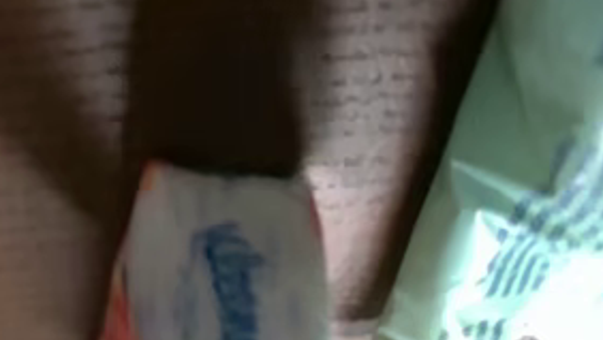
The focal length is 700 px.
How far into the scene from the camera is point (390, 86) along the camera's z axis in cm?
9.3

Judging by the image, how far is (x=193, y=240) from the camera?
85mm

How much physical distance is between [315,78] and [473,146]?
0.021 meters

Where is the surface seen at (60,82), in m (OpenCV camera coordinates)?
(-0.030, -0.011, 0.084)

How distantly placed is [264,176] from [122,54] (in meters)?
0.028

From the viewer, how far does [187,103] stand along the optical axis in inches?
3.51

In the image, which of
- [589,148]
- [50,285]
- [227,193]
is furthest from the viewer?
[50,285]

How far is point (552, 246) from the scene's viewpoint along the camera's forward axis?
0.286 ft

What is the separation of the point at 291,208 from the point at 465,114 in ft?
0.083

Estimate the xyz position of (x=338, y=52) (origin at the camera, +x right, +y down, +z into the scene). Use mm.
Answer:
(4, -15, 87)

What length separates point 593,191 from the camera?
7.5cm

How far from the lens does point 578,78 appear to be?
65 millimetres

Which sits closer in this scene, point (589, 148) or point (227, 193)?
point (589, 148)

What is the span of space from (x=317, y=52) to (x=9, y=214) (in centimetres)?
5.1

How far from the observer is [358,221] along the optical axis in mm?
113

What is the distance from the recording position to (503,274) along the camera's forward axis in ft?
0.307

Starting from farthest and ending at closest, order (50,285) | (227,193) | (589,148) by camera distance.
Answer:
(50,285) → (227,193) → (589,148)

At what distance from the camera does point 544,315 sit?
0.330 ft

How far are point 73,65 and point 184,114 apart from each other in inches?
0.62

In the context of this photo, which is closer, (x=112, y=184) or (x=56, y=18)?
(x=56, y=18)

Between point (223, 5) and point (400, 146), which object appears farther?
point (400, 146)

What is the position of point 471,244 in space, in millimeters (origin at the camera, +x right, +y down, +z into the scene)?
(21, 10, 91)
